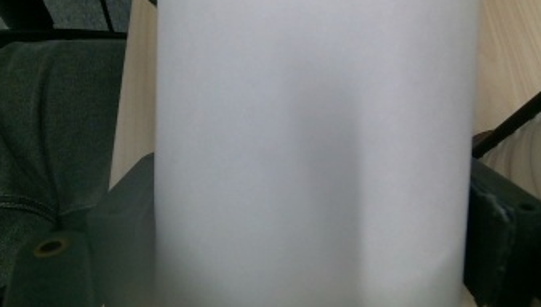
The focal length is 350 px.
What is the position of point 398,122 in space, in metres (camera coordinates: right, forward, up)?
(0.021, 0.058, 0.005)

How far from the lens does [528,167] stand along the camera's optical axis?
5.58 inches

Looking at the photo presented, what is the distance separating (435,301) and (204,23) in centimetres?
6.7

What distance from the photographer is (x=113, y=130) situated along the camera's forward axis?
30.1 centimetres

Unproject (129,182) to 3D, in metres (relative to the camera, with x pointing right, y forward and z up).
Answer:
(-0.032, 0.080, -0.007)

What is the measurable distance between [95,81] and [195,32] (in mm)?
283

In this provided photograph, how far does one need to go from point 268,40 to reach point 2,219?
0.960 ft

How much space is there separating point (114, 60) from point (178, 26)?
28.8cm

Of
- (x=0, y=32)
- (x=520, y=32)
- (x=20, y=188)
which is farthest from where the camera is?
(x=0, y=32)

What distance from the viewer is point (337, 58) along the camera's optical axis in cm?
5.5

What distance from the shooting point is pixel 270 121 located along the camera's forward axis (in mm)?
57

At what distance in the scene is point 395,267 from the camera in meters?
0.062

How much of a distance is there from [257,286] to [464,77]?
5.3 cm

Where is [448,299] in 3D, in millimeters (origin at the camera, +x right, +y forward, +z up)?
(35, 69, -29)

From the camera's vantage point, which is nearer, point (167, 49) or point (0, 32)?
point (167, 49)

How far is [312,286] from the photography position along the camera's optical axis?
61 millimetres

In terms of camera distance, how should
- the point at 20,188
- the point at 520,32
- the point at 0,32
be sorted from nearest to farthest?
1. the point at 520,32
2. the point at 20,188
3. the point at 0,32

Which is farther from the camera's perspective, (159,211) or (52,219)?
(52,219)

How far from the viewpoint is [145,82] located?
23.1cm

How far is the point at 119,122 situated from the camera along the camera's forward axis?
0.718ft

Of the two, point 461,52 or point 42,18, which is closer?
point 461,52

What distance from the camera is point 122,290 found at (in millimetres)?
70
